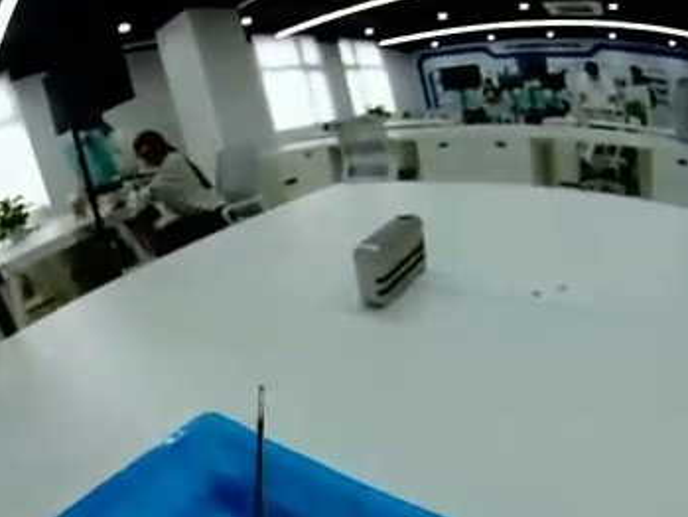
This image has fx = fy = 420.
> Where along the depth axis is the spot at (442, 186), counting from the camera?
Looks like 994 mm.
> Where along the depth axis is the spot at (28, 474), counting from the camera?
Looks like 228 mm.
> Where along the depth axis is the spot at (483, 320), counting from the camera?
Looks like 379 mm.
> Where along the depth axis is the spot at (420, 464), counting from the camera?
Looks like 228 mm.
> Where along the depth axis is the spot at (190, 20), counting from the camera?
Looks like 3497 mm.
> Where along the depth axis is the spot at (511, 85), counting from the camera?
Looks like 4875 mm.
